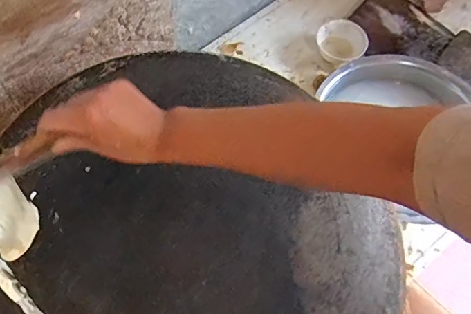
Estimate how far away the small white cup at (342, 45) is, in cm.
100.8
